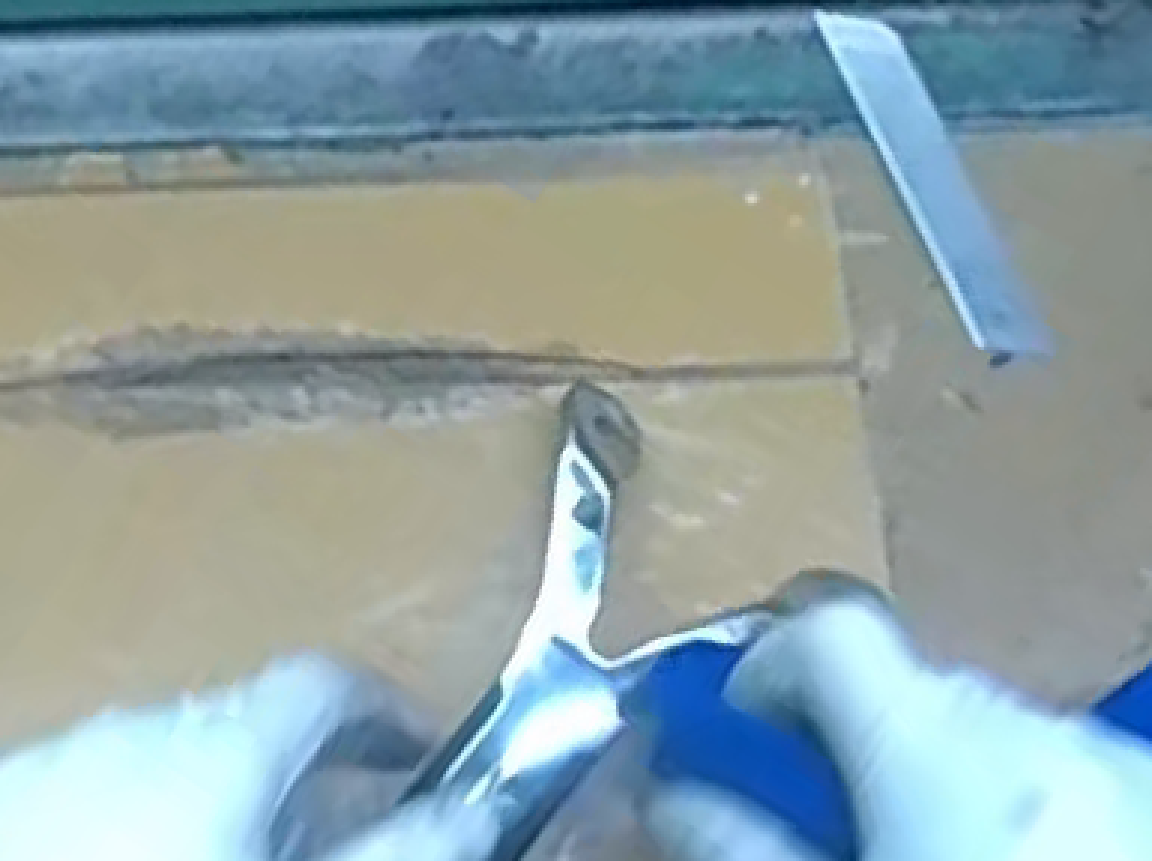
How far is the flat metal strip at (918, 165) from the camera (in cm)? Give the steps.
Edge pixels: (848, 13), (1017, 359)
Physical size ~ 9.8 cm
Size in pixels = sqrt((1017 - 848)**2 + (359 - 13)**2) = 385 px
Focal length ~ 1890 px
Distance from the camera = focal length * physical size / size in pixels = 1890 * 9.8 / 385 = 48.1 cm
